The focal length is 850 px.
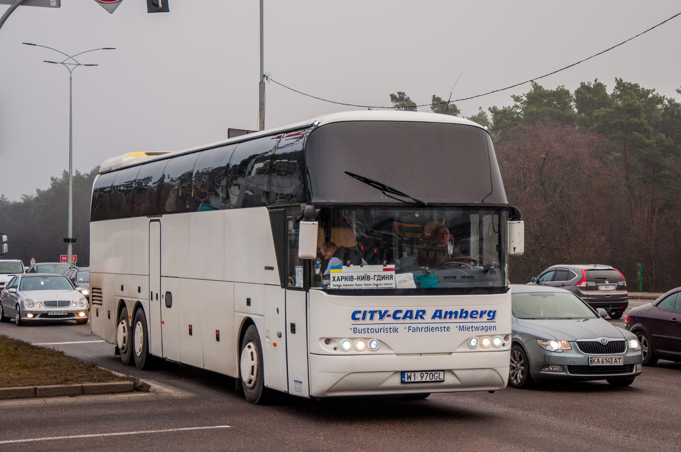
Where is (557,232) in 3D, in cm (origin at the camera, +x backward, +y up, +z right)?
(-5684, -41, 1452)

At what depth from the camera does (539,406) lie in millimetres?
10766

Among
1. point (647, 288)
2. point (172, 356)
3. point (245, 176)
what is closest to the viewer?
point (245, 176)

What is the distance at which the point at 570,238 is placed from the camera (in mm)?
56000

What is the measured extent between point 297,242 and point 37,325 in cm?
1872

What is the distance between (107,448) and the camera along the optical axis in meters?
7.94

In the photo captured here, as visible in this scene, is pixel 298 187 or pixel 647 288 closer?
pixel 298 187

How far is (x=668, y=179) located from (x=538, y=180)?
1319 centimetres

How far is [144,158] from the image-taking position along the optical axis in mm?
15758

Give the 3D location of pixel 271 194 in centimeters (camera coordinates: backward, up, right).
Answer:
(-1023, 38, -83)

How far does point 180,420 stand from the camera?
943 centimetres

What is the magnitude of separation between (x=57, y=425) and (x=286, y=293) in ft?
9.23

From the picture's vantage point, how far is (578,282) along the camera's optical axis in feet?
89.3

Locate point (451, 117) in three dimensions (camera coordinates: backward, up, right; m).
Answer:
(-9.97, 1.27, 1.30)

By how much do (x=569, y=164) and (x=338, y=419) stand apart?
49.2m

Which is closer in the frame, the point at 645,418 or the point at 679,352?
the point at 645,418

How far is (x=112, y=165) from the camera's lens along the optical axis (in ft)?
56.6

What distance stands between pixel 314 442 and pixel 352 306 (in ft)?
5.02

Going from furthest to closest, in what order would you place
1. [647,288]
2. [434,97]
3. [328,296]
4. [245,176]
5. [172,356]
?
[434,97] → [647,288] → [172,356] → [245,176] → [328,296]

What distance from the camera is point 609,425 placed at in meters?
9.30

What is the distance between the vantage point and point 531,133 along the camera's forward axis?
57.2m

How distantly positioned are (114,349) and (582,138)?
149 ft

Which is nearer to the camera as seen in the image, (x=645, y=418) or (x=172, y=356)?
(x=645, y=418)
